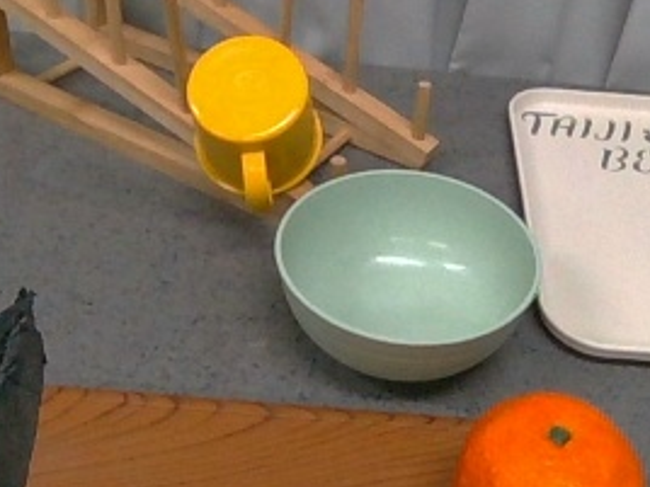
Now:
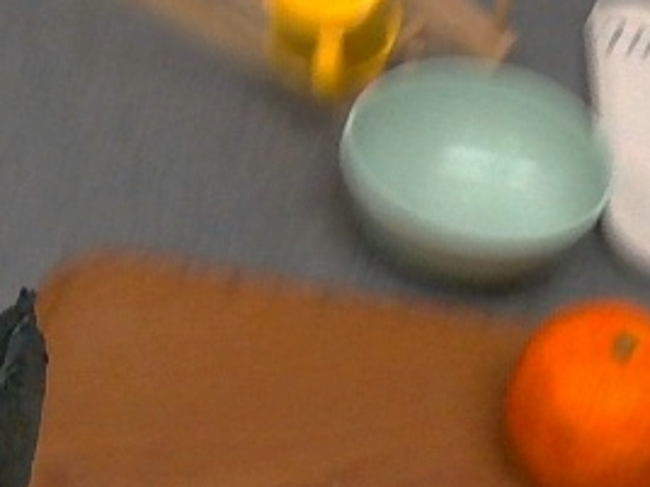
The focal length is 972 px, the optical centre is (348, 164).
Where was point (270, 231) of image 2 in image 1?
[209, 354]
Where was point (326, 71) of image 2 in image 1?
[253, 191]
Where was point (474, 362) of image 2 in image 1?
[420, 467]
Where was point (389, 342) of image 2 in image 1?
[334, 456]
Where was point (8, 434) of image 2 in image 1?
on the gripper
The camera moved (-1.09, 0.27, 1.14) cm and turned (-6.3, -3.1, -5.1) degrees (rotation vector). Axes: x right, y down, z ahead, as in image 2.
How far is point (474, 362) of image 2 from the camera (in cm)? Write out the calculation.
Match in image 1: (420, 467)
Lens distortion: small
With the camera's turn undone = (420, 467) rotated by (6.3, 3.1, 5.1) degrees = (448, 362)
Shift in x = 448 - 474 = -26 px
Pixels from centre = 448 - 348 = 100 px
Depth = (focal length * move right - pixels from centre * move ahead) / shift = (972 * (-1.09) - 100 * 1.14) / (-26) = (-1059.48 - 114) / (-26) = -1173.48 / (-26) = 45.1 cm
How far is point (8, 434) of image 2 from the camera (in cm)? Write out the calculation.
Match in image 1: it moves with the camera, so can't triangulate
Estimated depth ≈ 8.9 cm
